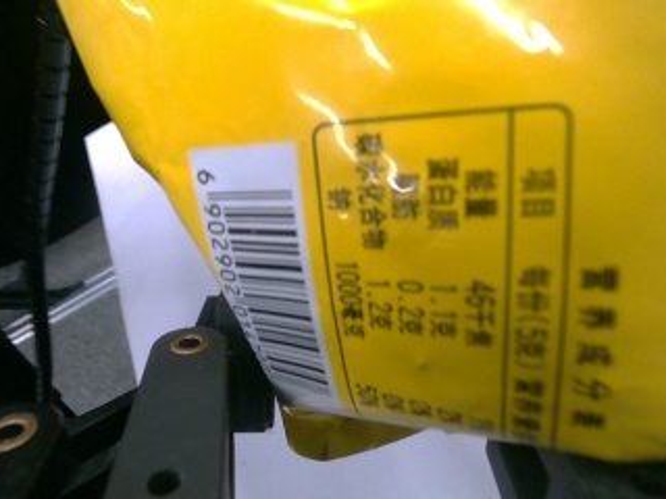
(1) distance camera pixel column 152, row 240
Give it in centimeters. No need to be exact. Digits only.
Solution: 28
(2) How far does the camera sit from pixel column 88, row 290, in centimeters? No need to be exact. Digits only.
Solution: 122
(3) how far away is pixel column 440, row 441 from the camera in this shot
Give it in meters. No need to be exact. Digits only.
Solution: 0.17
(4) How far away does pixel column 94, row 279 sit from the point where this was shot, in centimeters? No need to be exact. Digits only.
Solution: 124
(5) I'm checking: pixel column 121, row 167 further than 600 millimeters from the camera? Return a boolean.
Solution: False
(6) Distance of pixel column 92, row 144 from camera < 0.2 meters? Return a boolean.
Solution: False
